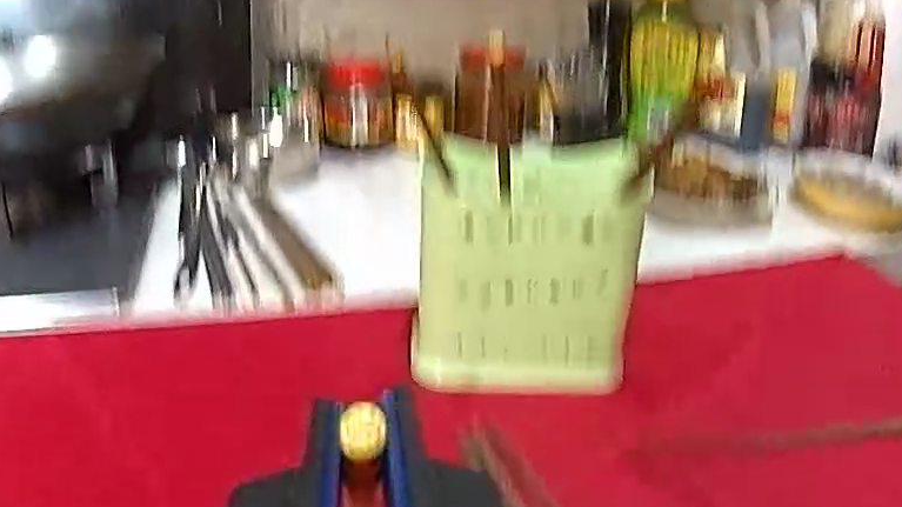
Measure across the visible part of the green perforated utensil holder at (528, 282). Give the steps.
Real size ≈ 13.4 cm
Edges: (420, 260), (637, 271)
Size in pixels = √((637 - 420)² + (271 - 260)²) = 217 px
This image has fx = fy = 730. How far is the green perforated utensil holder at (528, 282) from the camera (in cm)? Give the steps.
Depth = focal length · real size / size in pixels = 730 · 13.4 / 217 = 45.1 cm
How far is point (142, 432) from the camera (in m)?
0.41
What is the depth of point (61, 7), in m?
0.82
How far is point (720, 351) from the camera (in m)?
0.47
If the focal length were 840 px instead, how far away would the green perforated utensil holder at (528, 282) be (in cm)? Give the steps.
Depth = focal length · real size / size in pixels = 840 · 13.4 / 217 = 51.9 cm
